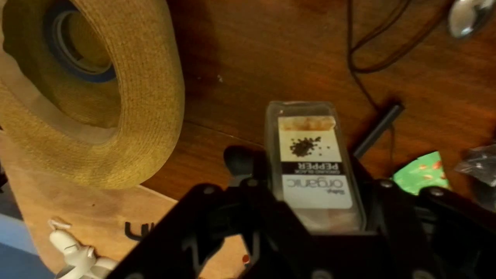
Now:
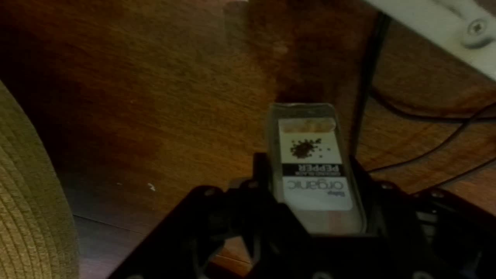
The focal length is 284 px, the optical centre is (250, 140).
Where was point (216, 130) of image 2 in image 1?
[264, 22]
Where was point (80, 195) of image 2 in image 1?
hidden
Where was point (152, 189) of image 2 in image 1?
[220, 80]
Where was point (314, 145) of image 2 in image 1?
moved
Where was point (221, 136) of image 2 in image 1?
[267, 26]
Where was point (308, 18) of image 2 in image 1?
out of view
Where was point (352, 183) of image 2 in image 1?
on the gripper
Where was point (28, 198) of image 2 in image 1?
[167, 41]
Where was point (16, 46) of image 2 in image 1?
out of view
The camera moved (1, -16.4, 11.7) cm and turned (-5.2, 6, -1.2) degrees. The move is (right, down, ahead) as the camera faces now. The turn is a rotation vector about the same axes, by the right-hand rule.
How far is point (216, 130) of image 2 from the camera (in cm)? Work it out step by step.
In image 1: (264, 22)
Lens distortion: small
Without the rotation = (264, 22) rotated by (5.2, -6, 1.2) degrees = (237, -9)
Shift in y = -9 - 130 = -139 px
Pixels from centre = -9 - 140 = -149 px
Depth = (focal length * move down - pixels from centre * move ahead) / shift = (284 * (-16.4) - (-149) * 11.7) / (-139) = (-4657.6 - (-1743.3)) / (-139) = -2914.3 / (-139) = 21.0 cm
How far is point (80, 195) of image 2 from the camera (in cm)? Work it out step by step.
In image 1: hidden, so can't triangulate
Estimated depth ≈ 28.0 cm
